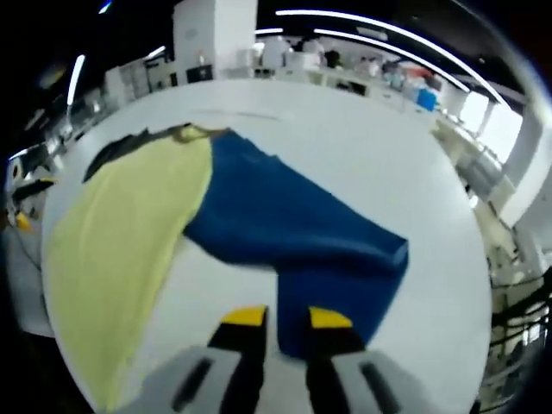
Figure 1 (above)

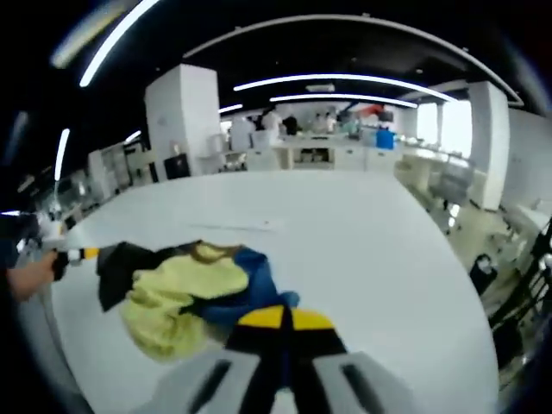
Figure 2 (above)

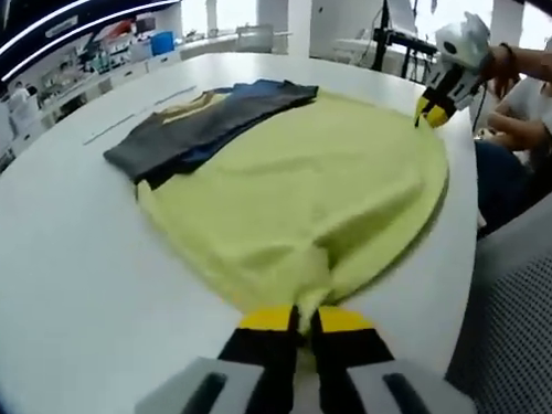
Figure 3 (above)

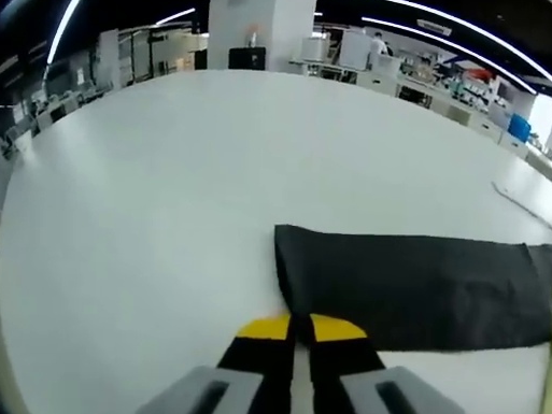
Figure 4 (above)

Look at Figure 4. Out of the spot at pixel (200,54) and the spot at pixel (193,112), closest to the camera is the spot at pixel (193,112).
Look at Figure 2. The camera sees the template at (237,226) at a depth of 477 millimetres.
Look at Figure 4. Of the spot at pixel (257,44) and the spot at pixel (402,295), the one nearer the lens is the spot at pixel (402,295).
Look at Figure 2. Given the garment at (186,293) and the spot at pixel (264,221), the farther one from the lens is the spot at pixel (264,221).
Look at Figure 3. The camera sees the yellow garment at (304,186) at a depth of 191 millimetres.
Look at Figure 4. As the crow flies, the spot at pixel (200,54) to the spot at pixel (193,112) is 3203 millimetres.
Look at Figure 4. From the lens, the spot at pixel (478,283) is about 122 millimetres away.
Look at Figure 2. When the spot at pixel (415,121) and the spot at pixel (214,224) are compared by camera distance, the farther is the spot at pixel (415,121).
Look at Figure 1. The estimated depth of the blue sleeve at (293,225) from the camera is 163 millimetres.
